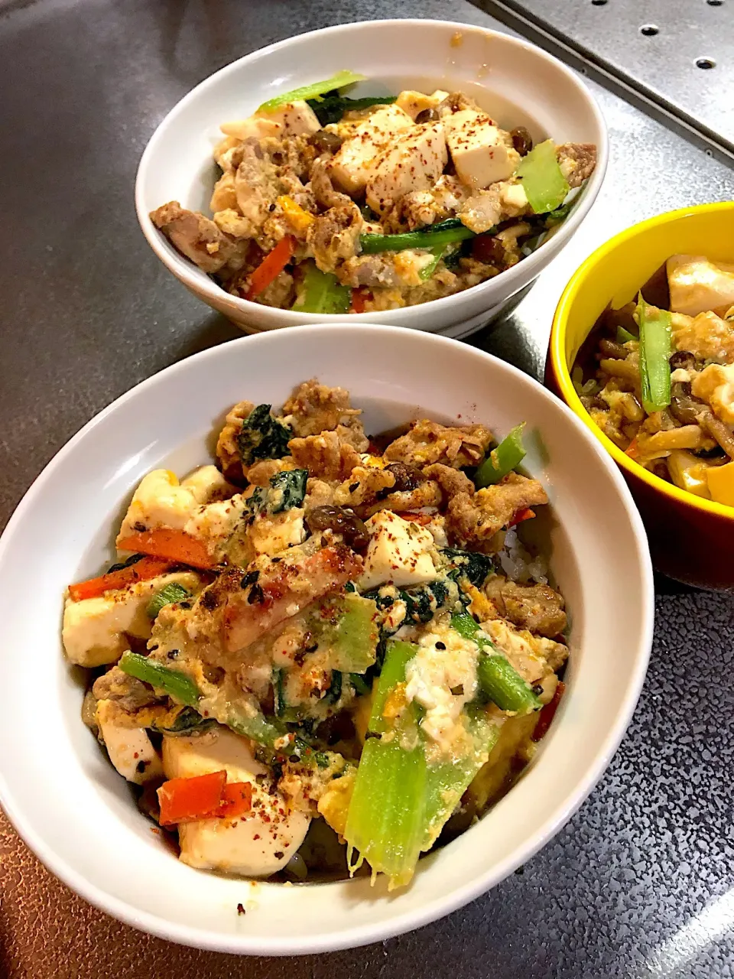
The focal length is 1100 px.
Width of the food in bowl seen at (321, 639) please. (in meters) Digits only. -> 0.128
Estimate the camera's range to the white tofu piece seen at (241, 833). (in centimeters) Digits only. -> 26.2
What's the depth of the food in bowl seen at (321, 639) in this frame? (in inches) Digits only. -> 10.7
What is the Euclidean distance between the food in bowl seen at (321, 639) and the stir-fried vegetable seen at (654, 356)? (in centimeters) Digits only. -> 13.9
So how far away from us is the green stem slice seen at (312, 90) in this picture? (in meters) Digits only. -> 0.418
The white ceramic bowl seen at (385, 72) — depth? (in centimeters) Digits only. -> 42.9
